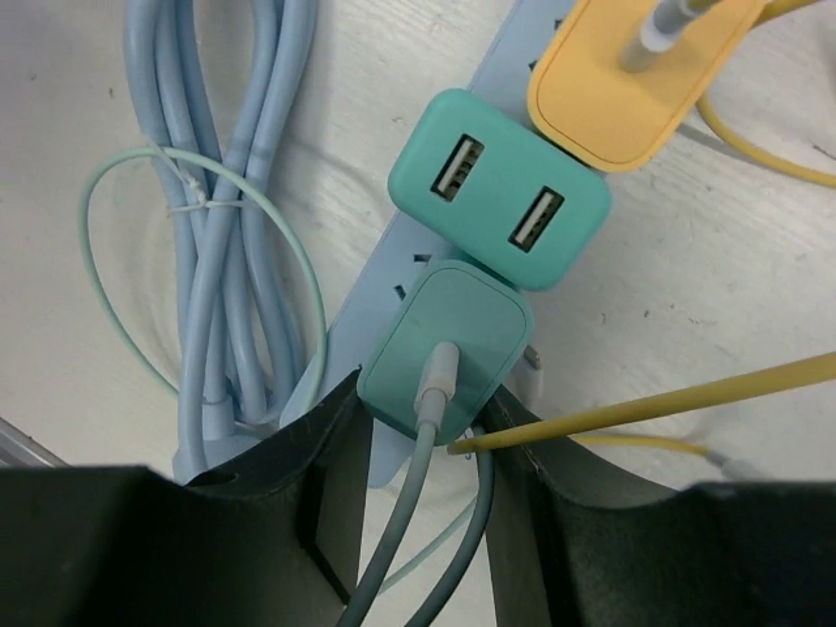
Suppose the light blue power strip was accidentally set down in the yellow adapter seen at (x=610, y=116)'s spot. To return it, should it go left or right in this view?
left

Drawing a vertical divider line midway between the light blue power strip and the yellow adapter seen at (x=610, y=116), which side of it is the light blue power strip on, left or right?
left

